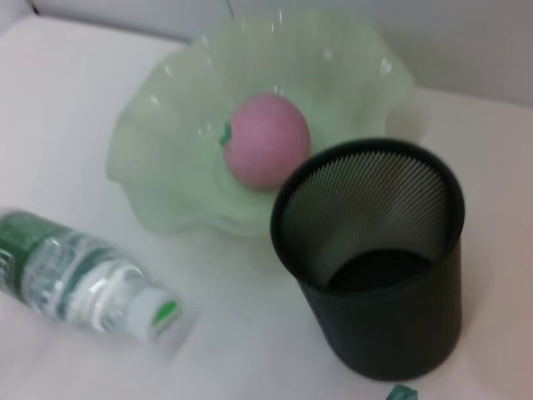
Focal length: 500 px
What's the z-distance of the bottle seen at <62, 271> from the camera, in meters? The depth is 0.320 m.
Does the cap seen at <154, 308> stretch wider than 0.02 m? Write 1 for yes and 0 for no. 1
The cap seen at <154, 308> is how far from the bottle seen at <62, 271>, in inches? About 2.7 in, straight-line.
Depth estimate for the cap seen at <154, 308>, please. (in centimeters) It's about 29.9 cm away.
